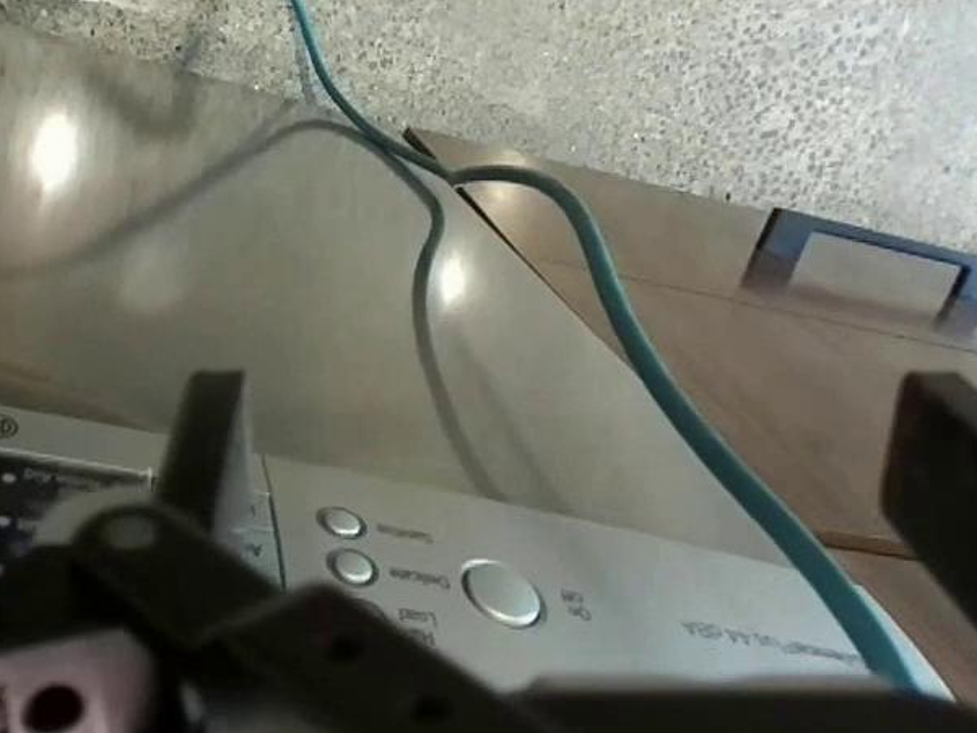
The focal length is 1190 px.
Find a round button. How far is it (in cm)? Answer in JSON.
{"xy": [501, 592], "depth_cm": 29.8}
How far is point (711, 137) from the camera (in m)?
1.117
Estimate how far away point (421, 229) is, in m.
0.694
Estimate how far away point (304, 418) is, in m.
0.400
